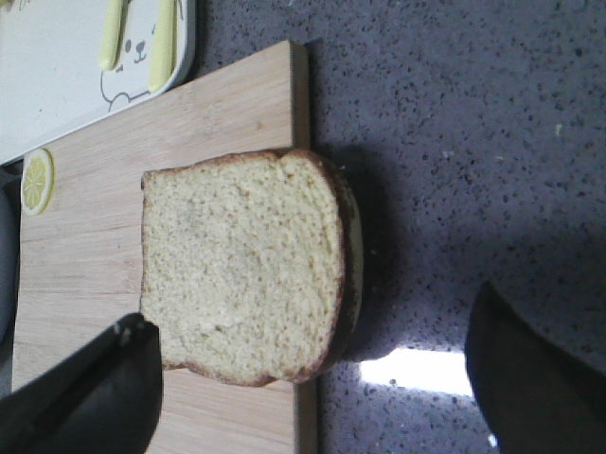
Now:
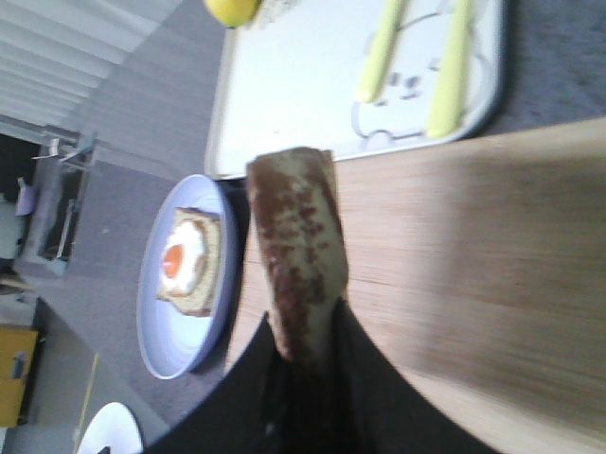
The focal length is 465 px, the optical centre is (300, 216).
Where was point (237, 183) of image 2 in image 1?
[13, 170]
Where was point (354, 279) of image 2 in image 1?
[102, 230]
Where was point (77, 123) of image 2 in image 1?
out of view
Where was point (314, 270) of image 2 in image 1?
moved
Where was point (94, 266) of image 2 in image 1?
out of view
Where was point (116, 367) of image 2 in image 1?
out of view
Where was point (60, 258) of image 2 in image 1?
out of view
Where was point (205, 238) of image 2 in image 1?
out of view
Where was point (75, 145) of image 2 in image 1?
out of view
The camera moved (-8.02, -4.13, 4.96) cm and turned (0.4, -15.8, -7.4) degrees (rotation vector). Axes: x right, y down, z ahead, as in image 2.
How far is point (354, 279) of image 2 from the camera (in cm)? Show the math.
In image 1: (102, 230)
Lens distortion: small
With the camera's turn undone = (102, 230) rotated by (-0.4, 15.8, 7.4) degrees = (240, 216)
Shift in x = 240 − 354 = -114 px
Pixels from centre = 240 − 300 = -60 px
Depth = (focal length × move right − pixels from centre × move ahead) / shift = (465 × (-8.02) − (-60) × 4.96) / (-114) = (-3729.3 − (-297.6)) / (-114) = -3431.7 / (-114) = 30.1 cm
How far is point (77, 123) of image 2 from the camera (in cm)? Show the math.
In image 1: out of view, so can't triangulate
Estimated depth ≈ 140.1 cm
